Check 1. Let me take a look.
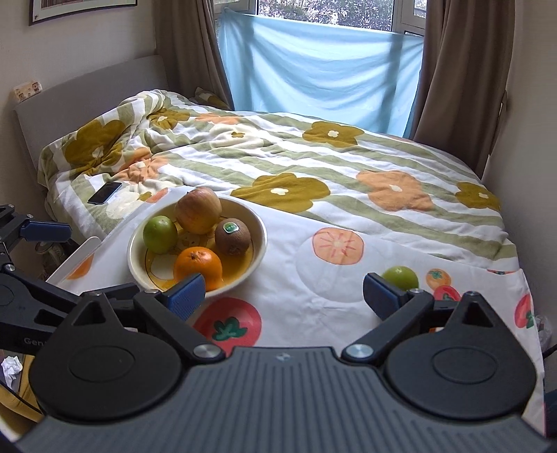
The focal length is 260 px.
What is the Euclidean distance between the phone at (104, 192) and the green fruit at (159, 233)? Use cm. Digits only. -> 65.2
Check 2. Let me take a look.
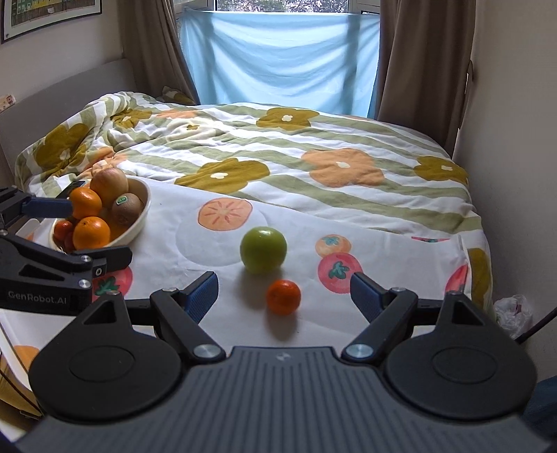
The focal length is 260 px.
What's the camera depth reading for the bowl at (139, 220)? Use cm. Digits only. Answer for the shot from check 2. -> 32.1
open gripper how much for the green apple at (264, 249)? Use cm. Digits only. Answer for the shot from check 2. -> 5.4
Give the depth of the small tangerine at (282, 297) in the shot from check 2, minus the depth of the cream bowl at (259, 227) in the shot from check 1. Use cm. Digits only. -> -11.6
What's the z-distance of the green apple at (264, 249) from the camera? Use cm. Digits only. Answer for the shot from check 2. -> 28.0
